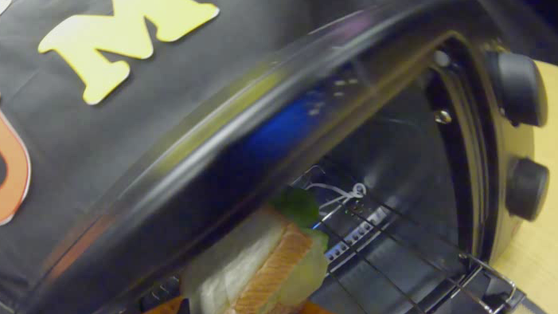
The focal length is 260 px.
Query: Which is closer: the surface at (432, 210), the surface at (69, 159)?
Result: The surface at (432, 210) sits closer.
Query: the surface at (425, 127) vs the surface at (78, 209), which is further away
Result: The surface at (78, 209) is farther.
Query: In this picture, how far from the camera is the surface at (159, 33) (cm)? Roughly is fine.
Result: Looks like 46 cm.
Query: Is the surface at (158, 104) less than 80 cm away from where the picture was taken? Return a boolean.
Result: true
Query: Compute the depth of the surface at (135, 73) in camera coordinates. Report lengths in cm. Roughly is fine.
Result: 45 cm.
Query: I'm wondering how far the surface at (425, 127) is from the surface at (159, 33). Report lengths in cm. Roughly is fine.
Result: 56 cm
